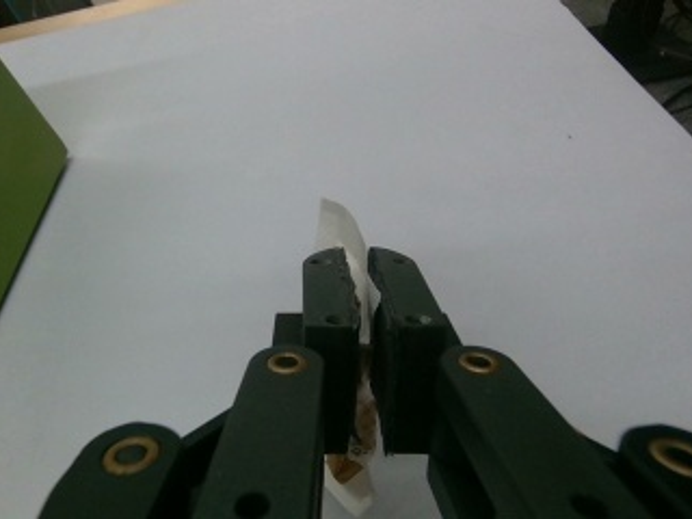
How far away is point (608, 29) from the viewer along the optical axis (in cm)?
124.9

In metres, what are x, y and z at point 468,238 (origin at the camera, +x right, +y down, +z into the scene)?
(0.044, -0.007, 0.172)

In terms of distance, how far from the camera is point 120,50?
1.041ft

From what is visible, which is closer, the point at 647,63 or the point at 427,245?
the point at 427,245

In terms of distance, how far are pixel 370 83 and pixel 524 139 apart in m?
0.085

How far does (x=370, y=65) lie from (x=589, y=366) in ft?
0.606

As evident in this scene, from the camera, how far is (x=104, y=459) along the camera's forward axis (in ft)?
0.177

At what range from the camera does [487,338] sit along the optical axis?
14.7cm

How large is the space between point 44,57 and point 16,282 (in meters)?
0.226

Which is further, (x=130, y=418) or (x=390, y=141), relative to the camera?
(x=390, y=141)

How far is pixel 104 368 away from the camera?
0.160 meters

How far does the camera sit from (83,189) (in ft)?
0.741

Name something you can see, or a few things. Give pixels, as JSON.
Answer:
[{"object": "small white paper packet", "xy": [342, 234]}]

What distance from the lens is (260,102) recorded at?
24.8cm

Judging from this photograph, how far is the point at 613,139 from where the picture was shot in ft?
0.627

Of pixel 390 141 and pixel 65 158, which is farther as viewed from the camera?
pixel 65 158

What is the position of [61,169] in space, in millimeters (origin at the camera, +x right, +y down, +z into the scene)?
(-152, -48, 240)

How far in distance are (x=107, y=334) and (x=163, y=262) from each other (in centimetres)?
3.5
